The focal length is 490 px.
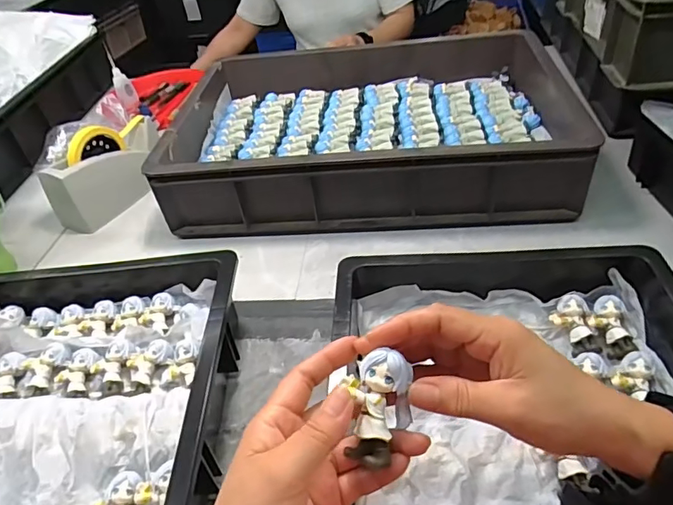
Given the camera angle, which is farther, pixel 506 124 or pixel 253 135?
pixel 253 135

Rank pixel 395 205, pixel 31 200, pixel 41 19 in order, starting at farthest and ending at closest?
1. pixel 41 19
2. pixel 31 200
3. pixel 395 205

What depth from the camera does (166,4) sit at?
1.90 meters

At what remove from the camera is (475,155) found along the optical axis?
1.864 ft

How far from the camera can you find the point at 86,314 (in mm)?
512

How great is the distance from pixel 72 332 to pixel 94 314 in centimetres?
2.6

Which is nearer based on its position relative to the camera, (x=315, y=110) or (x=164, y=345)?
(x=164, y=345)

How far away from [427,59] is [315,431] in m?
0.74

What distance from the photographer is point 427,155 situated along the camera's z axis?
22.99 inches

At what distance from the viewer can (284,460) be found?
8.88 inches

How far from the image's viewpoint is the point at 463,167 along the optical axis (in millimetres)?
580

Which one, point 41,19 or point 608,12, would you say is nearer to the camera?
point 608,12

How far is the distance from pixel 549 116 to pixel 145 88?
778 millimetres

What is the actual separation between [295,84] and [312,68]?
0.132ft

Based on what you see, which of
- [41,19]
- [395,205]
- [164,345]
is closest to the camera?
[164,345]

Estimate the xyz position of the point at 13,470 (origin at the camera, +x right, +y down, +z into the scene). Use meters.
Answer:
(-0.262, 0.177, 0.395)

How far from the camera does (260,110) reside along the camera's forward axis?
81.6 cm

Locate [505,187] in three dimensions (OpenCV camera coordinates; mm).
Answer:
(202, -78, 581)

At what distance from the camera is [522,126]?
0.66 meters

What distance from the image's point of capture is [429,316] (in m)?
0.27

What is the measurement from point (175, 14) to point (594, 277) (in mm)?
1961

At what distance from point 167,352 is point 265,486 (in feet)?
0.92

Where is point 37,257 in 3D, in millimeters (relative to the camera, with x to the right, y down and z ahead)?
(-408, 7, 663)
